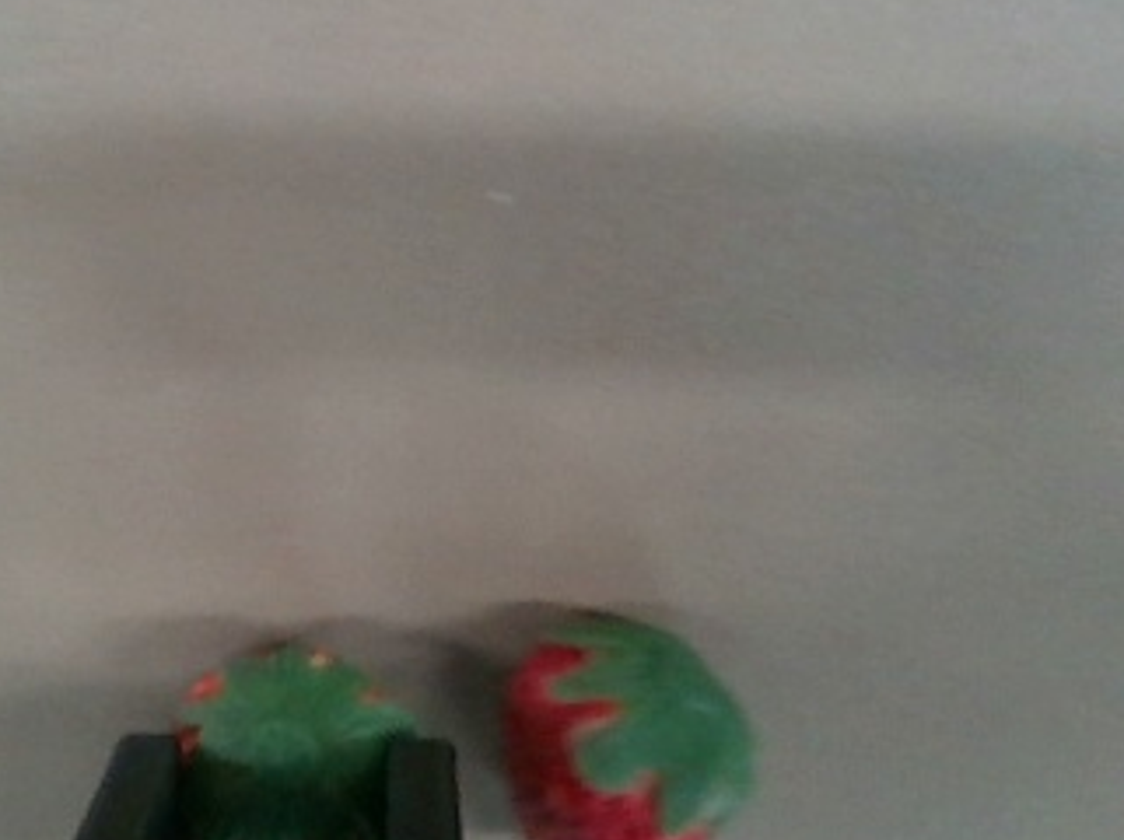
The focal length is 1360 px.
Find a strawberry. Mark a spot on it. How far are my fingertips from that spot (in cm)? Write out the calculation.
Where the fingertips would meet: at (290, 820), depth ~ 16.4 cm
Strawberry: at (625, 740), depth ~ 16.0 cm
Ahead = object depth - fingertip depth = 16.0 - 16.4 = -0.4 cm
Right of the fingertips ~ 4.0 cm
Down from the fingertips ~ -1.1 cm
Total distance = sqrt(ahead**2 + right**2 + down**2) = sqrt((-0.4)**2 + 4.0**2 + (-1.1)**2) = 4.2 cm
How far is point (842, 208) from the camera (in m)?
0.163
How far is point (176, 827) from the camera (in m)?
0.152
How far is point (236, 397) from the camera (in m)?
0.166
